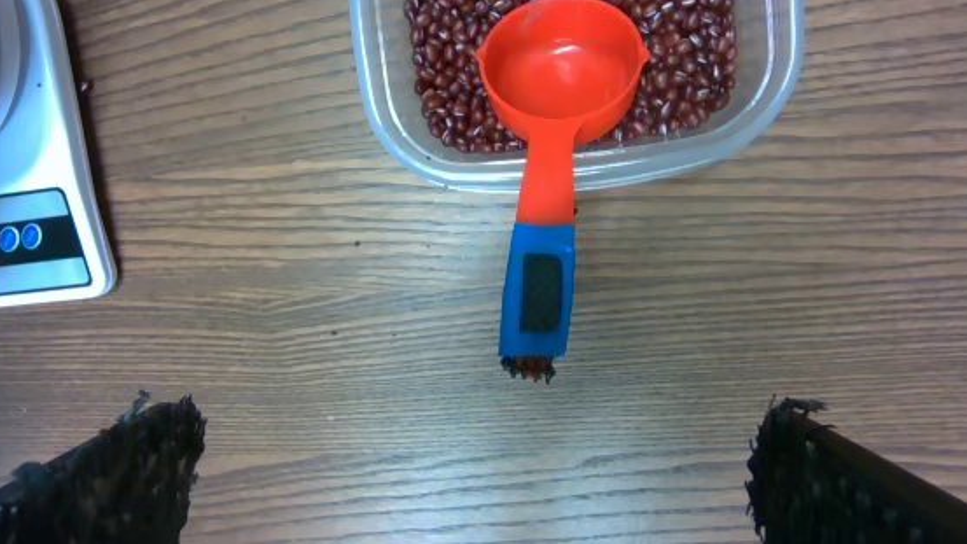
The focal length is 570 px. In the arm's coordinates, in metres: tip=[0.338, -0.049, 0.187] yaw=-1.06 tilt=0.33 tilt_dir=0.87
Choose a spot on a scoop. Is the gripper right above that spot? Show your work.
Scoop: pixel (563, 51)
Spot straight below the gripper: (519, 296)
Gap right in the image: about 0.014 m
Gap up in the image: about 0.091 m
Image right, in the arm's axes = (cos(yaw), sin(yaw)) = (cos(-1.06), sin(-1.06)) = (0.489, -0.872)
Image up, in the arm's axes = (-sin(yaw), cos(yaw)) = (0.872, 0.489)
Move = gap right * image right + gap up * image up = 0.014 * (0.489, -0.872) + 0.091 * (0.872, 0.489) = (0.086, 0.032) m
Target = tip + move = (0.338, -0.049) + (0.086, 0.032) = (0.424, -0.017) m
Distance to move = sqrt(0.086^2 + 0.032^2) = 0.092 m
Lined up (within 0.02 m)? 0.092 >= 0.02, so no
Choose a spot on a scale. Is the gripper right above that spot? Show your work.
Scale: pixel (20, 249)
Spot straight below the gripper: (519, 296)
Gap right in the image: about -0.280 m
Gap up in the image: about -0.005 m (as if seen from straight overhead; perspective puts the point's pixel above the landing spot)
Image right, in the arm's axes = (cos(yaw), sin(yaw)) = (cos(-1.06), sin(-1.06)) = (0.489, -0.872)
Image up, in the arm's axes = (-sin(yaw), cos(yaw)) = (0.872, 0.489)
Move = gap right * image right + gap up * image up = -0.280 * (0.489, -0.872) + (-0.005) * (0.872, 0.489) = (-0.141, 0.242) m
Target = tip + move = (0.338, -0.049) + (-0.141, 0.242) = (0.197, 0.193) m
Distance to move = sqrt((-0.141)^2 + 0.242^2) = 0.280 m
Lined up (within 0.02 m)? 0.280 >= 0.02, so no
